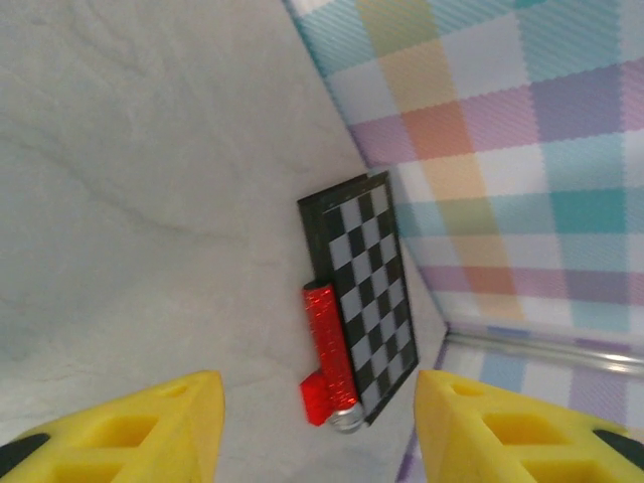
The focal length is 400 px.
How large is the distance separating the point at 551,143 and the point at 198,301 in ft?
1.60

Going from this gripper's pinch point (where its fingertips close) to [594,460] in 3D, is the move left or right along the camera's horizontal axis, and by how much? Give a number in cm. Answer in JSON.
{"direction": "right", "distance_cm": 3.9}

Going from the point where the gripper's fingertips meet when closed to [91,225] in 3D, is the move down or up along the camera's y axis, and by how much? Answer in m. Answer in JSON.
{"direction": "up", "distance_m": 0.050}

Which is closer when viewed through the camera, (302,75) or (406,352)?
(302,75)

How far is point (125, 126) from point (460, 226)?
557 mm

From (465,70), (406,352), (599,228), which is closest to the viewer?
(465,70)

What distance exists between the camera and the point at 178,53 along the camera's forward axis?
39.6 centimetres

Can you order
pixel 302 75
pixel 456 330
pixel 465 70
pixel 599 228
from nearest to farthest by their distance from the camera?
pixel 465 70
pixel 302 75
pixel 599 228
pixel 456 330

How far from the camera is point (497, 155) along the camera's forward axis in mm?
565

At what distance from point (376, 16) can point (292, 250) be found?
0.32m

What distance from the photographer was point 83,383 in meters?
0.33

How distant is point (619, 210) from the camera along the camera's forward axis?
0.55 meters

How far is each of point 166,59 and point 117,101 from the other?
71mm

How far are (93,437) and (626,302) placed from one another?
83.3 centimetres

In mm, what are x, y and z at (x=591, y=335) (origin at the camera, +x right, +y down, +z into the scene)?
(546, 184, 776)

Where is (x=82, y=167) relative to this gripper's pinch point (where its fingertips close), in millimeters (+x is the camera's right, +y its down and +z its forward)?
(-198, -98, 236)

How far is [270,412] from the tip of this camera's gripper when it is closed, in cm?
44.5

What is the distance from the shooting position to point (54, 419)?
1.034 ft

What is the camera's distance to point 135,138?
14.29 inches

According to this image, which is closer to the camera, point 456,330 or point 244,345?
point 244,345

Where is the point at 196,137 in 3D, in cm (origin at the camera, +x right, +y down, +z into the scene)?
(-12.5, -11.0, 41.3)

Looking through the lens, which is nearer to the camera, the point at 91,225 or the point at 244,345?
the point at 91,225

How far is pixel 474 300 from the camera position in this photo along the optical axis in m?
0.85

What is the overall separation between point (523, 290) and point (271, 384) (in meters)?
0.54

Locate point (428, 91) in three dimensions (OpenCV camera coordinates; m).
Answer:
(0.153, -0.207, 0.537)

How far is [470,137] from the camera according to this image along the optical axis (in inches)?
22.16

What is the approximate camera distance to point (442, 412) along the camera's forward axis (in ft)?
0.25
